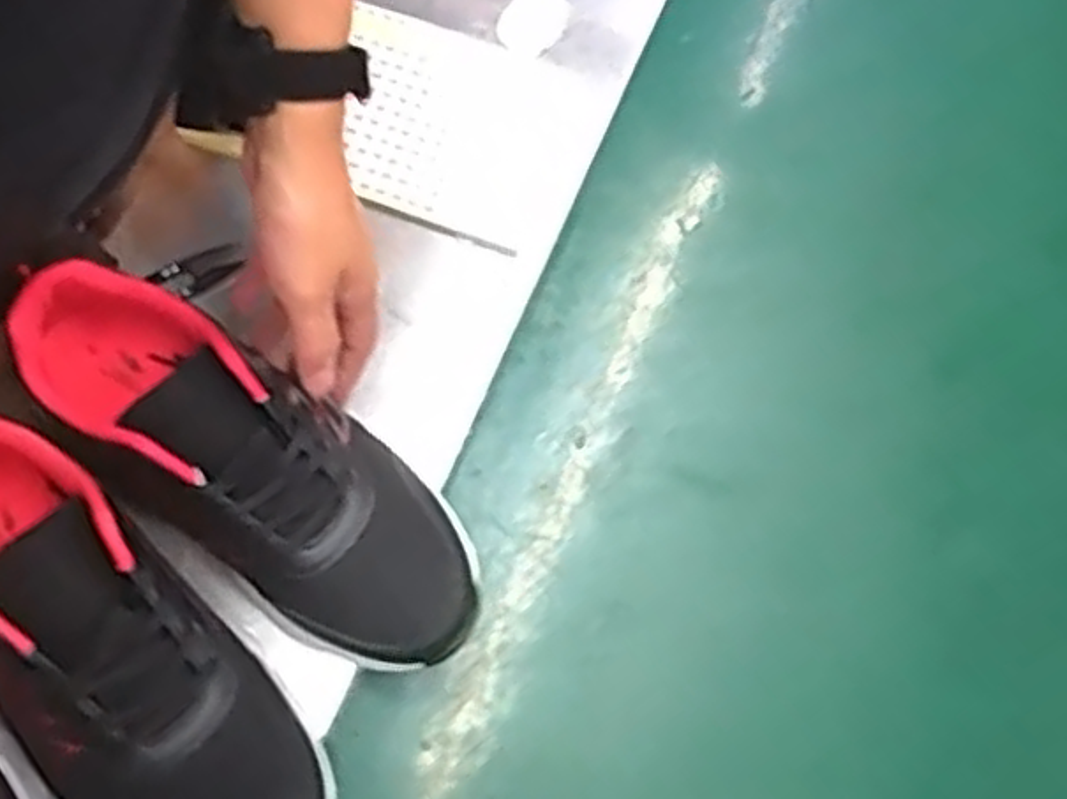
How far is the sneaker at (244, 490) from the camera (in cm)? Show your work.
Edges: (20, 290), (467, 636)
Actual size across the view ≈ 27.1 cm
Apparent size = √((467 - 20)² + (636 - 290)²) = 565 px
Focal length ≈ 1100 px
Depth = focal length · actual size / apparent size = 1100 · 27.1 / 565 = 52.8 cm
